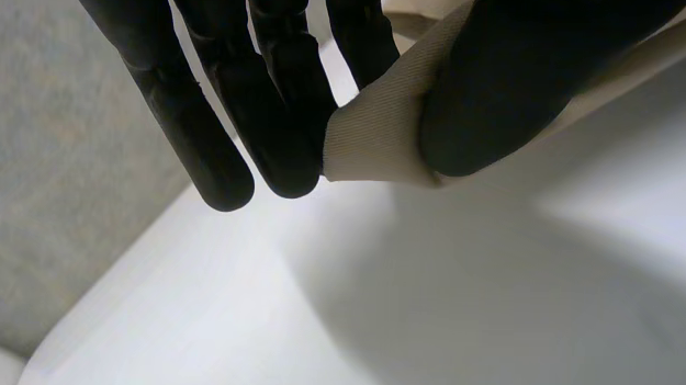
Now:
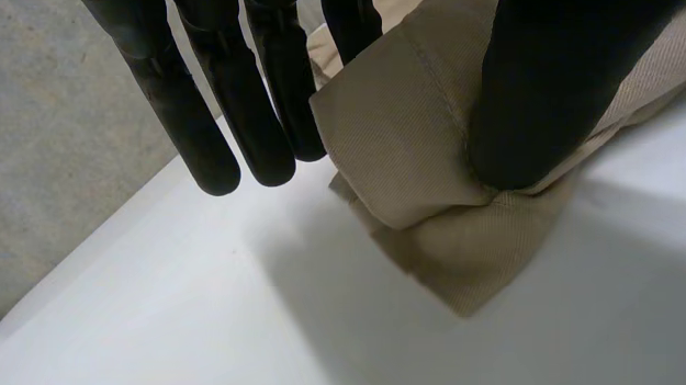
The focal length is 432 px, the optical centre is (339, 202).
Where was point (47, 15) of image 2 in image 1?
[61, 51]
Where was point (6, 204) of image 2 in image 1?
[32, 239]
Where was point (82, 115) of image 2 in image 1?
[101, 147]
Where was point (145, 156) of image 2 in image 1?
[164, 182]
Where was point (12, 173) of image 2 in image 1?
[37, 209]
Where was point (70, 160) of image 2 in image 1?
[92, 192]
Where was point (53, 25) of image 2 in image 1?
[67, 61]
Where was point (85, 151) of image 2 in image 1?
[105, 182]
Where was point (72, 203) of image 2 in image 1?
[96, 233]
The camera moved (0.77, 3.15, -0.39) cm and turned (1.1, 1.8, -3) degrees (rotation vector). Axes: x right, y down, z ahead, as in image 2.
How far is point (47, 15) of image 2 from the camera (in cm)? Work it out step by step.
In image 1: (61, 51)
Lens distortion: small
Corrected for the turn = (61, 51) rotated by (-1.1, -1.8, 3) degrees = (52, 42)
Parallax in y = 42 - 15 = 27 px
Pixels from centre = 42 - 202 = -160 px
Depth = (focal length * move down - pixels from centre * move ahead) / parallax = (432 * 3.15 - (-160) * (-0.39)) / 27 = (1360.8 - 62.4) / 27 = 1298.4 / 27 = 48.1 cm
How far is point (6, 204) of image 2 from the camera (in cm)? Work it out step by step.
In image 1: (32, 239)
Lens distortion: small
Corrected for the turn = (32, 239) rotated by (-1.1, -1.8, 3) degrees = (9, 231)
Parallax in y = 231 - 204 = 27 px
Pixels from centre = 231 - 202 = 29 px
Depth = (focal length * move down - pixels from centre * move ahead) / parallax = (432 * 3.15 - 29 * (-0.39)) / 27 = (1360.8 - (-11.31)) / 27 = 1372.11 / 27 = 50.8 cm
